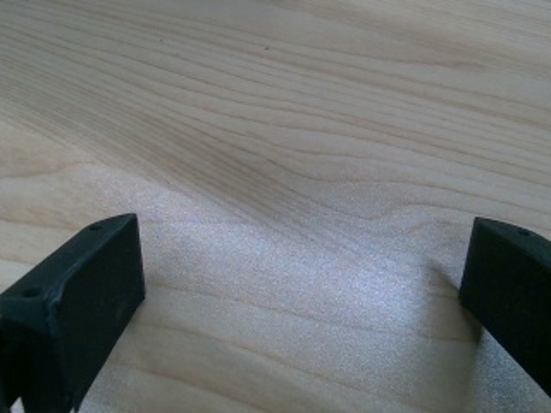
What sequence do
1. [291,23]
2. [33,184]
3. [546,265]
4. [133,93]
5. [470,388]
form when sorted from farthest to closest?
[291,23] > [133,93] > [33,184] > [470,388] > [546,265]

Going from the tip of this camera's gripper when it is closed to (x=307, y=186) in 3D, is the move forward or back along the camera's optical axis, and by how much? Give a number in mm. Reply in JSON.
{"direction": "forward", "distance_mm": 26}

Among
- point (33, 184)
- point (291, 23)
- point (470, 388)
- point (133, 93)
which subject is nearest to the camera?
point (470, 388)

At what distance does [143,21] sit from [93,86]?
4.5 cm

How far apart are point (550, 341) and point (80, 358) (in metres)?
0.087

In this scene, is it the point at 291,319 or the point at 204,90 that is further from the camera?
the point at 204,90

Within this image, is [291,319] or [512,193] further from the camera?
[512,193]

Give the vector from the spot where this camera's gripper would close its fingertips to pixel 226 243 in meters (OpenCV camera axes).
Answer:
(-0.023, 0.006, 0.015)

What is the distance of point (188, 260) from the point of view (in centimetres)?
12.5

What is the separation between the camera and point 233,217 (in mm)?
132

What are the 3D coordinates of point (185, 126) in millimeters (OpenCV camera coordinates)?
(-37, -32, 150)

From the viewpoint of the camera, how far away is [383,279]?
0.123 metres

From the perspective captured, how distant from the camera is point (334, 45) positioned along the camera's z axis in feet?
0.570

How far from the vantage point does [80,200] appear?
5.29 inches

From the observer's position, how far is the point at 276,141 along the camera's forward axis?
14.8cm

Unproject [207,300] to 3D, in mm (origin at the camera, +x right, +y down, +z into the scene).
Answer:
(-22, 30, 119)

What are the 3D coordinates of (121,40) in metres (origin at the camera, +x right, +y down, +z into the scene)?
(-0.072, -0.078, 0.173)

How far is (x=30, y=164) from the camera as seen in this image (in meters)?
0.141

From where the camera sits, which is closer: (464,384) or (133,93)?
(464,384)

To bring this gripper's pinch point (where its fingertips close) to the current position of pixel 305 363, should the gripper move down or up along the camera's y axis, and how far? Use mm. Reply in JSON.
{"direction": "down", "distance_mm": 40}

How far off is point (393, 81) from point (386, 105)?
0.015 metres

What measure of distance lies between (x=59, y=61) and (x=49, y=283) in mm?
144

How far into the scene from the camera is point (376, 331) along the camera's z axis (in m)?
0.116

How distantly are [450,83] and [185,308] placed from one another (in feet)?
0.470

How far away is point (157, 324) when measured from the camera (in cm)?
11.5

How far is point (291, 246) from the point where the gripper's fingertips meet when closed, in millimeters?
17
